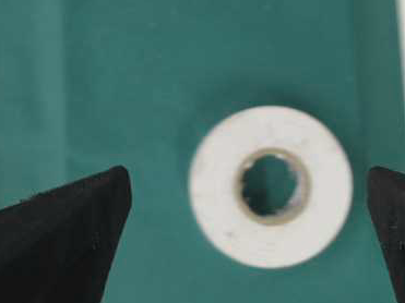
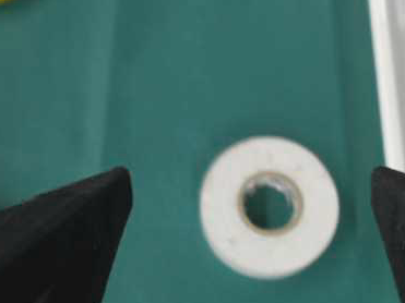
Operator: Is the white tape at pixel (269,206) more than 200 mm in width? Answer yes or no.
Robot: No
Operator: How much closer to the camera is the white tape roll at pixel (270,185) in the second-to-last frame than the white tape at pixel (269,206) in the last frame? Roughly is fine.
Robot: 55 mm
